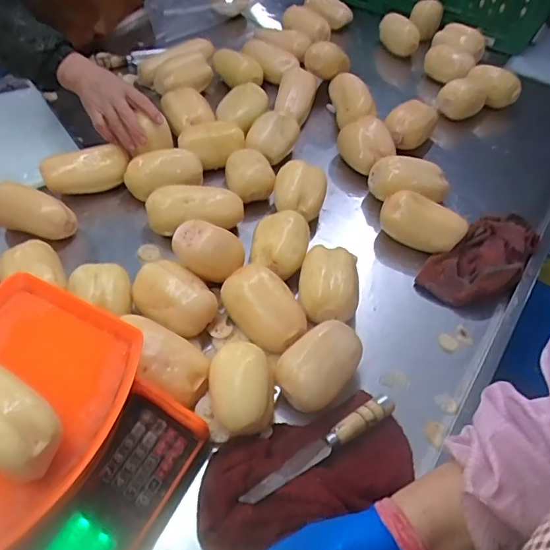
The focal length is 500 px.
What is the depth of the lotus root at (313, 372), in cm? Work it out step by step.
Endpoints: (284, 397), (355, 332)
Actual size: about 12.1 cm
Size in the image = sqrt((355 - 284)^2 + (397 - 332)^2) = 96 px
Depth = focal length * actual size / size in the image = 500 * 12.1 / 96 = 63.0 cm
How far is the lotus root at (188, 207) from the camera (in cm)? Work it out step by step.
Endpoints: (147, 213), (243, 202)
Actual size: about 15.2 cm
Size in the image = sqrt((243 - 147)^2 + (213 - 202)^2) = 97 px
Depth = focal length * actual size / size in the image = 500 * 15.2 / 97 = 78.4 cm
